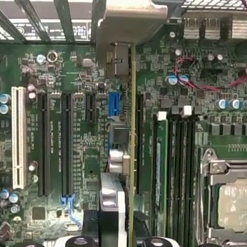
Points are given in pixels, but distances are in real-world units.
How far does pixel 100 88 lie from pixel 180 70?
0.072 metres

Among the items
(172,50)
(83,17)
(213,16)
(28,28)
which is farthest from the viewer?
(172,50)

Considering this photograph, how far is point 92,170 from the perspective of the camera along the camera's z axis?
26.0 cm

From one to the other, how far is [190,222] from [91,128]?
125 mm

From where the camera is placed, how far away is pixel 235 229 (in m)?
0.275

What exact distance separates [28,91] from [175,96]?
0.129m

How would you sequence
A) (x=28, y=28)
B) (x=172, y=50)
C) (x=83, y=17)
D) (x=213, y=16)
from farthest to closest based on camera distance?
(x=172, y=50)
(x=213, y=16)
(x=28, y=28)
(x=83, y=17)

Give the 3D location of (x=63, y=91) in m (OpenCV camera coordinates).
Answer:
(-0.052, -0.027, 0.254)

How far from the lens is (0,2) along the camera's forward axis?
15.4cm

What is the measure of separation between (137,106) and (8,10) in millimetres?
130

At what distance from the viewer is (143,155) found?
26.4 cm

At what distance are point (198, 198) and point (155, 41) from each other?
0.482 feet

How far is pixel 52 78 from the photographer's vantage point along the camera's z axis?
9.95 inches

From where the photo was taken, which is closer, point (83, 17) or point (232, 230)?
point (83, 17)

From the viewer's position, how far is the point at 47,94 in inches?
9.88

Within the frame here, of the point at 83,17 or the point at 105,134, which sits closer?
the point at 83,17

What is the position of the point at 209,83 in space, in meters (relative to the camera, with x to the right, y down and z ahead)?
(0.077, -0.035, 0.270)

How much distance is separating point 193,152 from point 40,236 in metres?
0.157

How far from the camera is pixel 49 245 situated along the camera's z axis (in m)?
0.255

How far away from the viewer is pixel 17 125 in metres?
0.240

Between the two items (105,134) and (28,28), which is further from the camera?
(105,134)

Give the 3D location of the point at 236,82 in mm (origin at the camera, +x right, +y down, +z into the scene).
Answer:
(101, -37, 272)

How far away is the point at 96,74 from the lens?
257 millimetres
